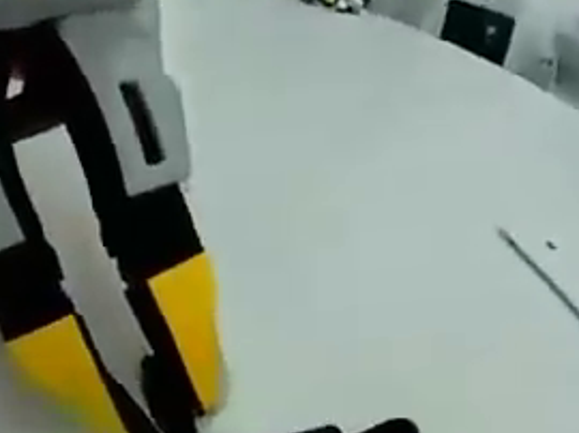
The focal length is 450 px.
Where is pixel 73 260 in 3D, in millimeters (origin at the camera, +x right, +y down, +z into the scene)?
(-99, 19, 191)

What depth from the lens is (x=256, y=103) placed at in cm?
40.2

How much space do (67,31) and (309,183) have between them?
0.643ft

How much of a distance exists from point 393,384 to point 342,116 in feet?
0.960

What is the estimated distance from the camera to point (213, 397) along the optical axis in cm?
13.3

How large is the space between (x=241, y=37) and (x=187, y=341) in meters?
0.635

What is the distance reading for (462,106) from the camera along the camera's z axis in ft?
1.774

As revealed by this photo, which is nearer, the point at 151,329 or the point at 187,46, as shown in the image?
the point at 151,329

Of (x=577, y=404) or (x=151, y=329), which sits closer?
(x=151, y=329)

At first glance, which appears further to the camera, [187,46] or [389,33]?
[389,33]

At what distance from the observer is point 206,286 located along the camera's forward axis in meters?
0.130

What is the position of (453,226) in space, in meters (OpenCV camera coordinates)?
(0.105, 0.005, 0.275)

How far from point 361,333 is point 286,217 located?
8.8 cm

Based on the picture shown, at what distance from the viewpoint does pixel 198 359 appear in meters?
0.130

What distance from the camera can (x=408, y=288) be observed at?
215 mm

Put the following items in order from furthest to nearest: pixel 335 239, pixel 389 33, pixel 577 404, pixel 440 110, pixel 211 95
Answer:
pixel 389 33 → pixel 440 110 → pixel 211 95 → pixel 335 239 → pixel 577 404

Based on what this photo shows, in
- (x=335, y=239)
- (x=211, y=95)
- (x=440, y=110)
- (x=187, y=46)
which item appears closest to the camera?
(x=335, y=239)

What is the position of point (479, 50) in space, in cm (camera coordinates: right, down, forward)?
(109.4, -97.1, 232.6)

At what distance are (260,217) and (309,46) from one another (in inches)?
20.54

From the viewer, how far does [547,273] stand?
0.244 metres

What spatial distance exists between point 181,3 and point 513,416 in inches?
41.68

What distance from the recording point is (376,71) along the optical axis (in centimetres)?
61.3

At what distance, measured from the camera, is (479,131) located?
1.520 ft
